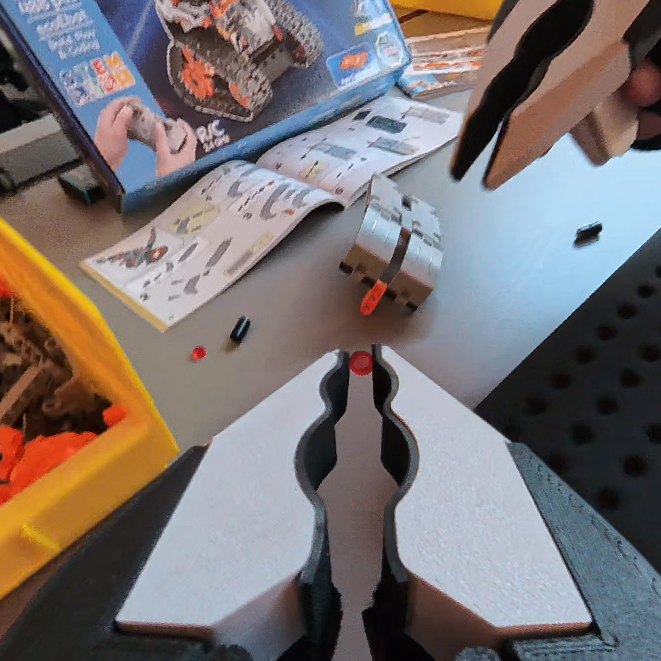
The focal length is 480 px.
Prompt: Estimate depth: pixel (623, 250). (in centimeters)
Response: Its depth is about 32.5 centimeters.

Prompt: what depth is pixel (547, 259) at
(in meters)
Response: Roughly 0.329 meters.

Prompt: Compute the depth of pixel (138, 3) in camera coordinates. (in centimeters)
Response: Depth: 42.6 centimeters.

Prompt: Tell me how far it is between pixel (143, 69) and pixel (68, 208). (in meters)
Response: It's about 0.145 meters.

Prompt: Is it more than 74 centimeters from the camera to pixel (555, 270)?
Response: No.

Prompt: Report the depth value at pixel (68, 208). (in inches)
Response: 19.0 inches.

